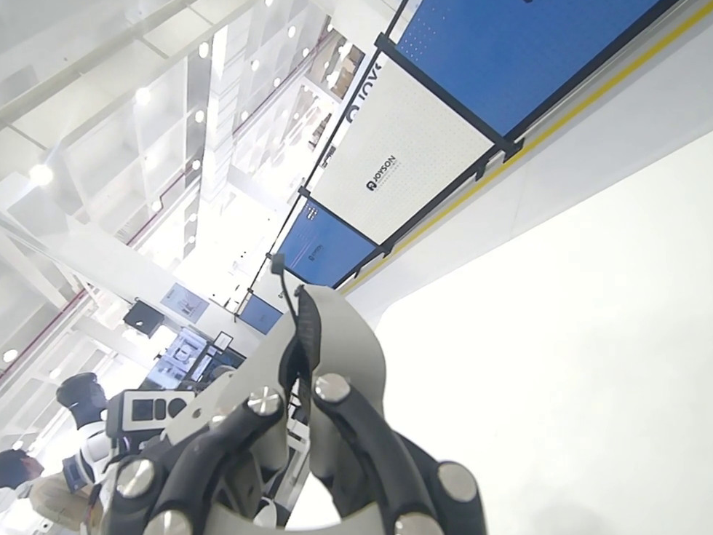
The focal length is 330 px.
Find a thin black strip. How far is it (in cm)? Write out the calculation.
Location: (492, 136)
Opposite edges: (376, 38), (511, 153)
Apparent size = √((511 - 376)² + (153 - 38)²) = 177 px
Real size ≈ 105.3 cm
Distance from the camera = focal length × real size / apparent size = 330 × 105.3 / 177 = 196.3 cm
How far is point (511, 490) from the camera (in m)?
0.289
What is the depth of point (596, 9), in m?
1.426
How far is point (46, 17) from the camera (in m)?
2.710
